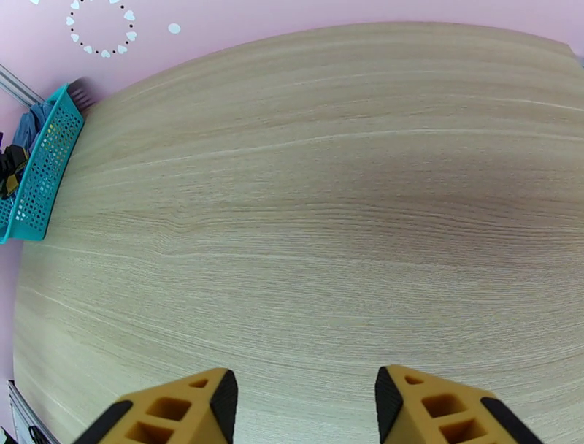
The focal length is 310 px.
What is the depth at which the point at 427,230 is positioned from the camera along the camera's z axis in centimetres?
23.9

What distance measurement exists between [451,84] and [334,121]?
139 millimetres

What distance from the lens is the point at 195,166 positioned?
339 mm

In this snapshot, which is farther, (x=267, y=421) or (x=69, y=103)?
(x=69, y=103)

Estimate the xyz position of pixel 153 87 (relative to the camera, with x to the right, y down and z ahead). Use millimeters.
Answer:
(-260, -246, 441)

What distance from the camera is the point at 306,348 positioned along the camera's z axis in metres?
0.238

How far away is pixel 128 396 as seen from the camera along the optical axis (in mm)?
62

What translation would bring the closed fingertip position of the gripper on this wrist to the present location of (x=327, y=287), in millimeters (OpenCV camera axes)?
(18, -1, 160)

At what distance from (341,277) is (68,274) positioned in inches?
16.42

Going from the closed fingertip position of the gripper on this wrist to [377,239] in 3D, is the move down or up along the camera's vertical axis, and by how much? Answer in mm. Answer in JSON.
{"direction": "up", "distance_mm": 41}

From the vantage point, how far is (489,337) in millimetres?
196

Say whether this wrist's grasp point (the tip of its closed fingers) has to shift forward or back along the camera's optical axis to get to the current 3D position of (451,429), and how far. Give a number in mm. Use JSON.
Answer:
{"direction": "back", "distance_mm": 35}

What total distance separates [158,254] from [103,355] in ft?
0.532

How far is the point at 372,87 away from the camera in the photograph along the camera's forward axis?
301 mm

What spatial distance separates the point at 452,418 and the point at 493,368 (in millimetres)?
186

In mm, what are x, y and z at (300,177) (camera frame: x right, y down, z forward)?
(-3, -49, 290)

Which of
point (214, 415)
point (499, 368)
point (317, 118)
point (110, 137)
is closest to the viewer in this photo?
point (214, 415)

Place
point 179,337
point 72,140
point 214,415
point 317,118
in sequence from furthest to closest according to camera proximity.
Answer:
point 72,140, point 317,118, point 179,337, point 214,415

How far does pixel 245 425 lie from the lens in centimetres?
22.9

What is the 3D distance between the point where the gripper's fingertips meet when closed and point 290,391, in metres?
0.164

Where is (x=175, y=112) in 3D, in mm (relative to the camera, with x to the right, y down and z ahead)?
(-183, -168, 389)

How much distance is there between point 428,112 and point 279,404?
0.305 meters

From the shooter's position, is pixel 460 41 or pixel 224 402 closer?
pixel 224 402

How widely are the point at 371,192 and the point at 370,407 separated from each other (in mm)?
181

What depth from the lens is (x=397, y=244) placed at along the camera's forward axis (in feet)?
0.799

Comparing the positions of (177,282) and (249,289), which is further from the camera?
(177,282)

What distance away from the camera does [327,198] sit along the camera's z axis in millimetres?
275
